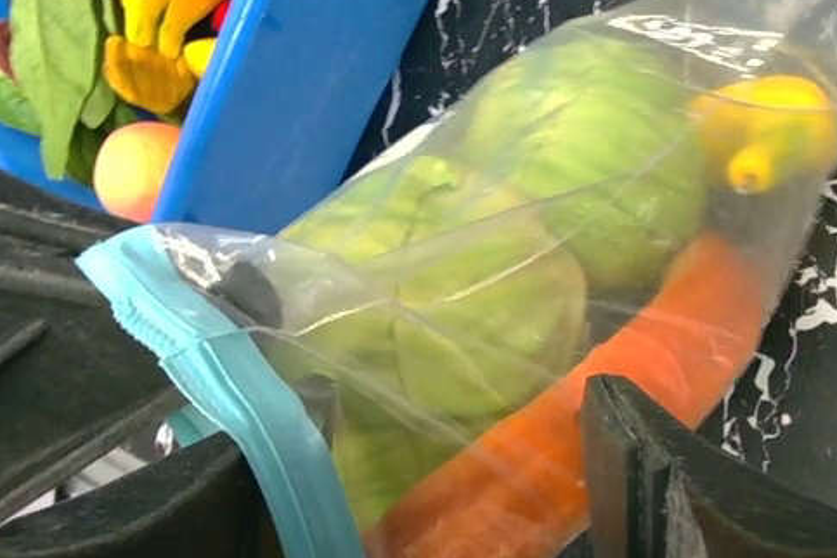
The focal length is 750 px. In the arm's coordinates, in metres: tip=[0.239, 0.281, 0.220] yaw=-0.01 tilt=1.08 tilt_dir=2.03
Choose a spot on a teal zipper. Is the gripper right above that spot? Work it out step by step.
Teal zipper: pixel (245, 402)
Spot straight below the gripper: (456, 388)
Gap right in the picture ~ 0.011 m, ignoring height (the point only appears left of the landing spot because of the viewpoint)
Gap up in the picture ~ 0.002 m
Picture right, in the arm's axes = (cos(yaw), sin(yaw)) = (cos(-0.01), sin(-0.01)) = (1.000, -0.010)
Picture up, in the arm's axes = (-sin(yaw), cos(yaw)) = (0.010, 1.000)
Move = gap right * picture right + gap up * picture up = 0.011 * (1.000, -0.010) + 0.002 * (0.010, 1.000) = (0.011, 0.002) m
Goal = tip + move = (0.239, 0.281) + (0.011, 0.002) = (0.250, 0.283) m
Length of the move = sqrt(0.011**2 + 0.002**2) = 0.011 m
Lined up (within 0.02 m)? 0.011 < 0.02, so yes
